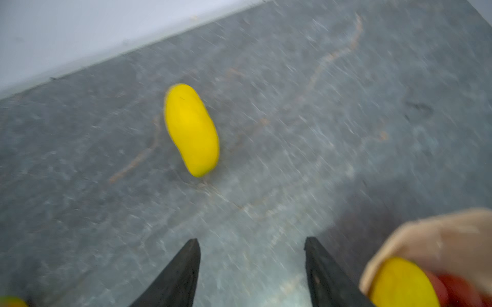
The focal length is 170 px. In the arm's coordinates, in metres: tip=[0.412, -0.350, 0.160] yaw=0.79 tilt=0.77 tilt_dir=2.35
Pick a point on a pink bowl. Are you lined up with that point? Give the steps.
Pink bowl: pixel (439, 239)
Spot straight below the gripper: (245, 226)
Error right in the picture: about 0.221 m
Error up in the picture: about -0.013 m
Picture right, in the arm's axes = (cos(yaw), sin(yaw)) = (cos(0.79), sin(0.79)) = (0.704, 0.710)
Picture up, in the arm's axes = (-sin(yaw), cos(yaw)) = (-0.710, 0.704)
Move = error right * picture right + error up * picture up = 0.221 * (0.704, 0.710) + (-0.013) * (-0.710, 0.704) = (0.165, 0.148) m
New position = tip + move = (0.412, -0.350) + (0.165, 0.148) = (0.577, -0.202) m
Distance to move = sqrt(0.165^2 + 0.148^2) = 0.222 m
Lined up (within 0.02 m)? 0.222 >= 0.02, so no
